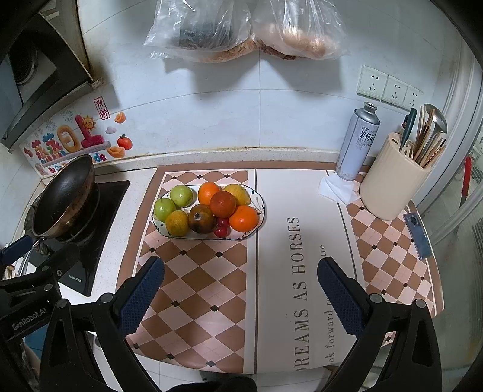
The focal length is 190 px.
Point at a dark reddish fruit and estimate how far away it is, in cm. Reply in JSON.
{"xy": [220, 232], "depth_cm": 38.8}
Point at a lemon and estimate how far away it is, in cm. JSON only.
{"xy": [177, 221], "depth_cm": 38.0}
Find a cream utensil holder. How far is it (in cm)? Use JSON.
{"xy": [395, 177], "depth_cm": 32.1}
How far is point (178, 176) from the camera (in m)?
0.55
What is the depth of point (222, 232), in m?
0.39
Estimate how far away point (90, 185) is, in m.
0.39
